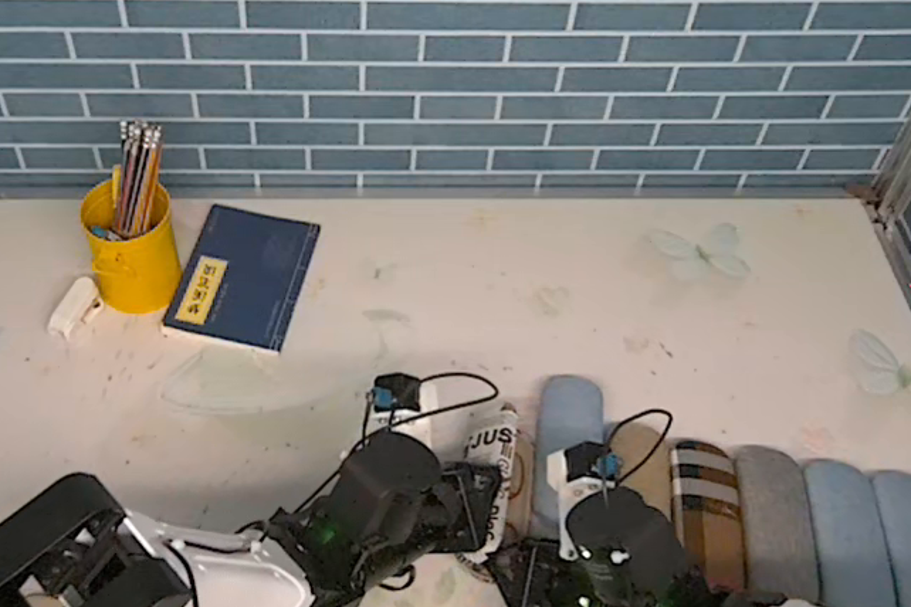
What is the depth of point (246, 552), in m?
0.640
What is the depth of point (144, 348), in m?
1.091
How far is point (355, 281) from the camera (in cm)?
115.4
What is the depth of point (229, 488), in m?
0.991
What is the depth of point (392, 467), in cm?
72.3
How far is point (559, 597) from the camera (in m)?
0.793
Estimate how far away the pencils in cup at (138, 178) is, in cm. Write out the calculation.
Actual span ≈ 12.3 cm
Edges: (136, 238), (141, 119)
Apparent span = √((141 - 136)² + (238 - 119)²) = 119 px
Focal length ≈ 1040 px
Depth = focal length · actual span / apparent span = 1040 · 12.3 / 119 = 107.5 cm
